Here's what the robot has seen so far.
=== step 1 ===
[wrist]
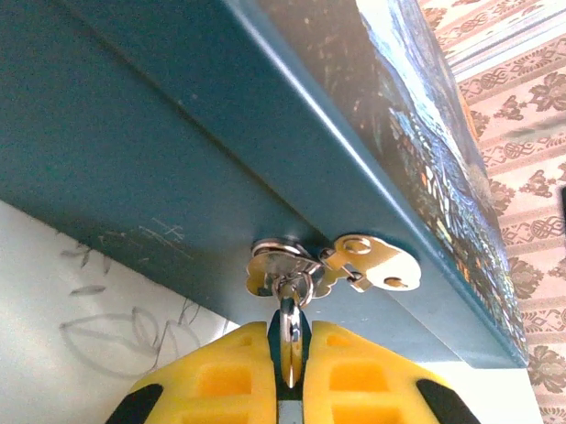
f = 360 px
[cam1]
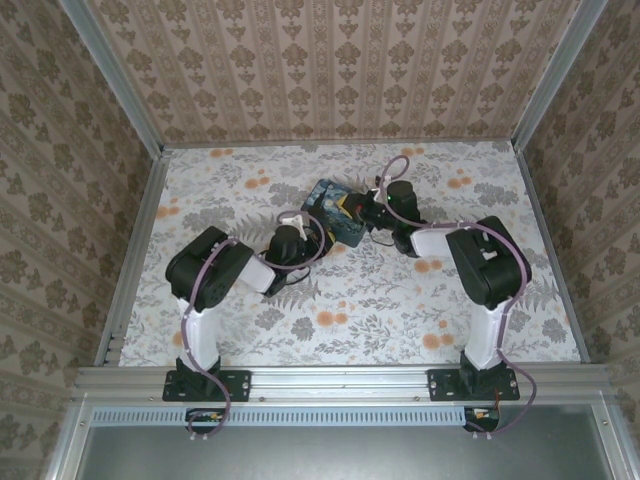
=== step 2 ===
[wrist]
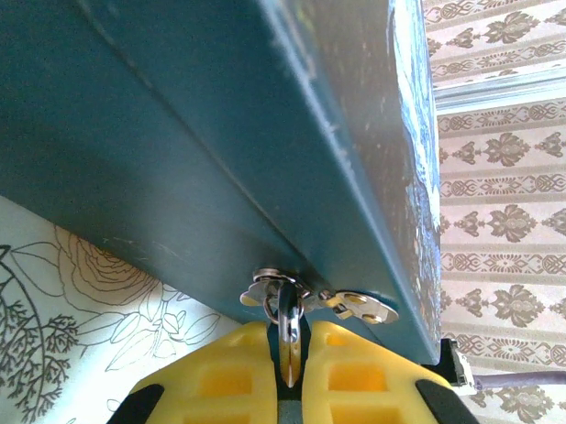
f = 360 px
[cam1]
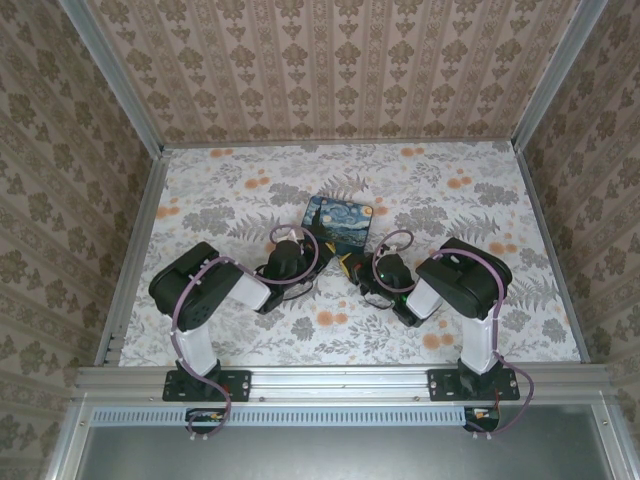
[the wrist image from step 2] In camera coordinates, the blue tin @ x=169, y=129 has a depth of 1.9 in.
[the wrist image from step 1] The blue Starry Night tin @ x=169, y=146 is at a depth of 2.2 in.
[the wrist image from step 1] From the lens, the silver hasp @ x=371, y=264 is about 2.8 in away.
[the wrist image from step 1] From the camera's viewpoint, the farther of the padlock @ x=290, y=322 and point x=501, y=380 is point x=501, y=380.
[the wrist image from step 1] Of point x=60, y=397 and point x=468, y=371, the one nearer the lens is point x=60, y=397.
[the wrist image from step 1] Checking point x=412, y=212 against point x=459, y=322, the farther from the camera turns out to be point x=459, y=322.
